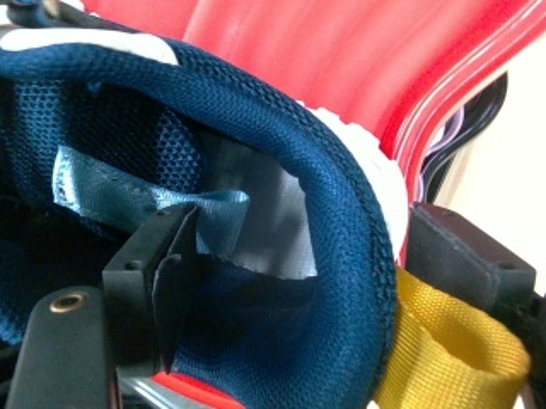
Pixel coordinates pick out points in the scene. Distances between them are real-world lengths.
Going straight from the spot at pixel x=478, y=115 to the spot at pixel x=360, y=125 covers 21.9 cm.
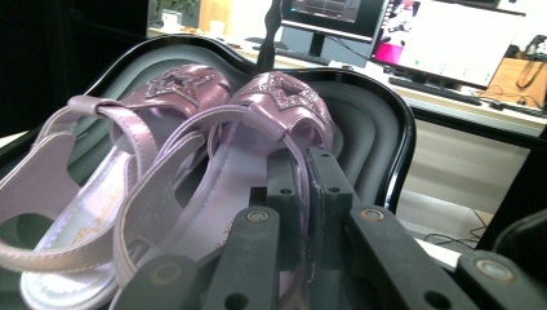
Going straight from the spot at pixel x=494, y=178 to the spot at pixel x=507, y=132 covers 35.7 cm.
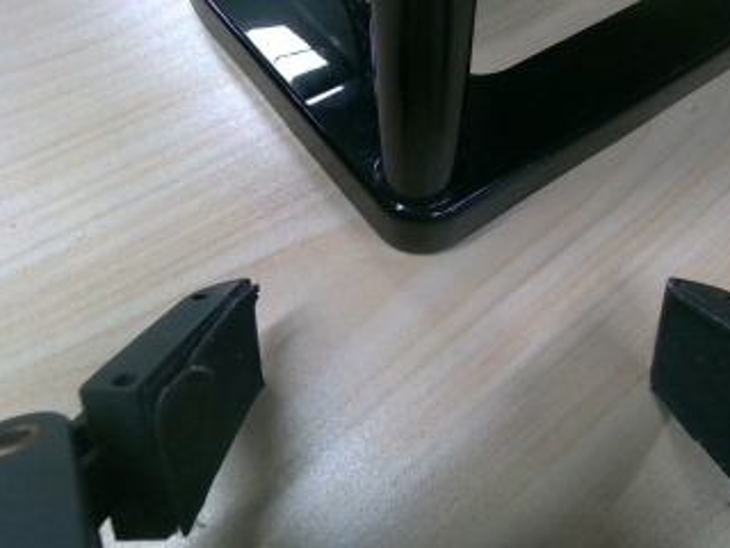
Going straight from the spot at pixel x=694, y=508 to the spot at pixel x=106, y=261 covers 13.4 cm.
